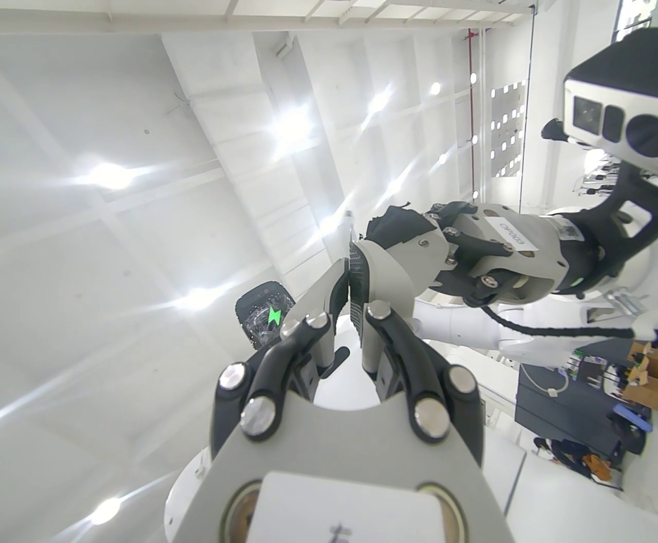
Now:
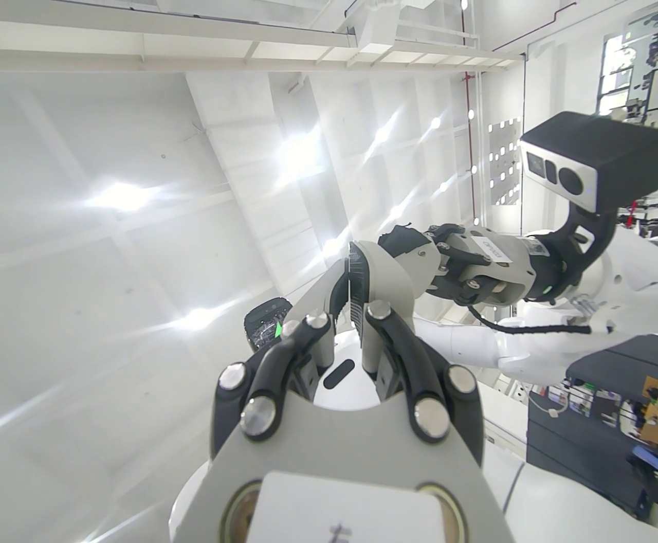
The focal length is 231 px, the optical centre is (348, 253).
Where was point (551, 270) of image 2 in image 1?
[585, 259]
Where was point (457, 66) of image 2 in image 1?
[459, 21]
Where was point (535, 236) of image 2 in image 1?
[563, 215]
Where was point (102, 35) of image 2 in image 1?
out of view
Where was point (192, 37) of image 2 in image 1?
out of view
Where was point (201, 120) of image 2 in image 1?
[182, 89]
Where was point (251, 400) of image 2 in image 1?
on the gripper
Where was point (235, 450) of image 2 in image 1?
on the gripper
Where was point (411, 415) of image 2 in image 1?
on the gripper
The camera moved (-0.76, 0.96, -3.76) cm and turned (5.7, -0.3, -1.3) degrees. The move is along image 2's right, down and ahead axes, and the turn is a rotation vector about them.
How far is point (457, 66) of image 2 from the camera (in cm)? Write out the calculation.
Match in image 1: (459, 21)
Lens distortion: small
Without the rotation = (459, 21) rotated by (-5.7, 0.3, 1.3) degrees = (455, 65)
Parallax in x = 455 − 457 = -2 px, too small to triangulate
Estimated depth ≈ 429.7 cm
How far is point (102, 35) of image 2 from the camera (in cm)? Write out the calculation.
Match in image 1: out of view, so can't triangulate
Estimated depth ≈ 150.1 cm
